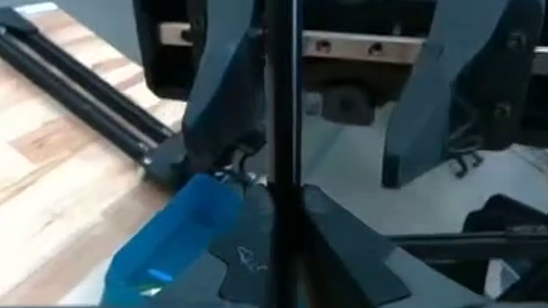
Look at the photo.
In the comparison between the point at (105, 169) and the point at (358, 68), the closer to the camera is the point at (358, 68).
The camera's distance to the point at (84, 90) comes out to 646 millimetres.
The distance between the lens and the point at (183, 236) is 547 millimetres.
